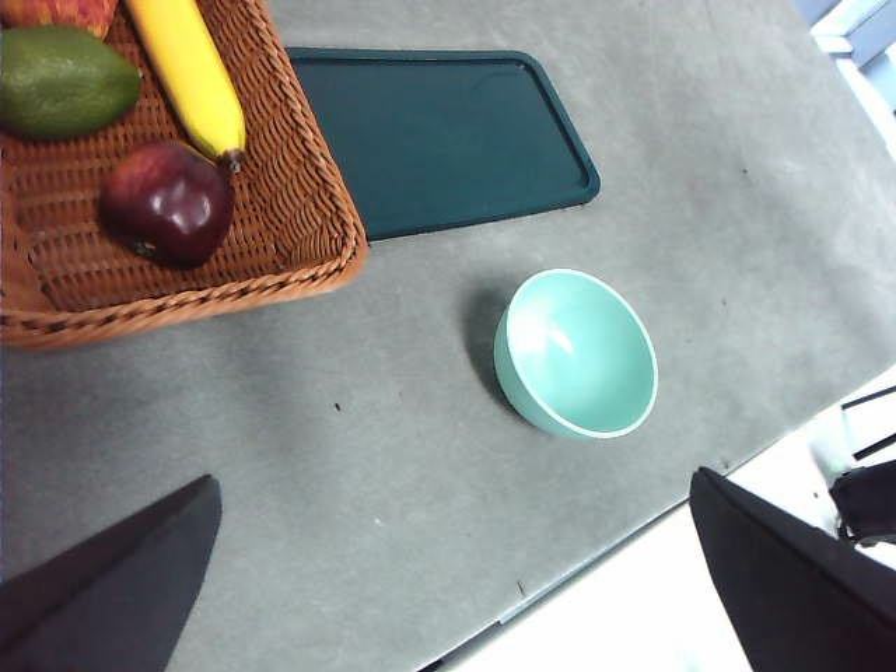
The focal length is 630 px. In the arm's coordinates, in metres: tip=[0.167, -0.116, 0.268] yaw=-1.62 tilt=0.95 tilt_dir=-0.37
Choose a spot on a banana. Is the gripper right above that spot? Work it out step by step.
Banana: at (188, 72)
Where the gripper would land: (264, 623)
Error right in the picture ≈ -0.095 m
Error up in the picture ≈ 0.290 m
Picture right, in the arm's axes = (cos(yaw), sin(yaw)) = (cos(-1.62), sin(-1.62)) = (-0.049, -0.999)
Picture up, in the arm's axes = (-sin(yaw), cos(yaw)) = (0.999, -0.049)
Move = error right × picture right + error up × picture up = -0.095 × (-0.049, -0.999) + 0.290 × (0.999, -0.049) = (0.294, 0.081) m
Target = tip + move = (0.167, -0.116) + (0.294, 0.081) = (0.461, -0.035) m
Distance to move = √(0.294² + 0.081²) = 0.305 m
Lined up (within 0.02 m)? 0.305 ≥ 0.02, so no
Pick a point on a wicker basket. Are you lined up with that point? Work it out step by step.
Wicker basket: at (301, 210)
Where the gripper would land: (264, 623)
Error right in the picture ≈ -0.018 m (measured parallel to the ground, though from here the point appears right of the landing spot)
Error up in the picture ≈ 0.224 m
Picture right, in the arm's axes = (cos(yaw), sin(yaw)) = (cos(-1.62), sin(-1.62)) = (-0.049, -0.999)
Picture up, in the arm's axes = (-sin(yaw), cos(yaw)) = (0.999, -0.049)
Move = error right × picture right + error up × picture up = -0.018 × (-0.049, -0.999) + 0.224 × (0.999, -0.049) = (0.225, 0.007) m
Target = tip + move = (0.167, -0.116) + (0.225, 0.007) = (0.392, -0.109) m
Distance to move = √(0.225² + 0.007²) = 0.225 m
Lined up (within 0.02 m)? 0.225 ≥ 0.02, so no
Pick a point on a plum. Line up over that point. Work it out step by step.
Plum: at (168, 202)
Where the gripper would land: (264, 623)
Error right in the picture ≈ -0.085 m
Error up in the picture ≈ 0.184 m
Picture right, in the arm's axes = (cos(yaw), sin(yaw)) = (cos(-1.62), sin(-1.62)) = (-0.049, -0.999)
Picture up, in the arm's axes = (-sin(yaw), cos(yaw)) = (0.999, -0.049)
Move = error right × picture right + error up × picture up = -0.085 × (-0.049, -0.999) + 0.184 × (0.999, -0.049) = (0.188, 0.076) m
Target = tip + move = (0.167, -0.116) + (0.188, 0.076) = (0.355, -0.040) m
Distance to move = √(0.188² + 0.076²) = 0.203 m
Lined up before the move (within 0.02 m)? 0.203 ≥ 0.02, so no
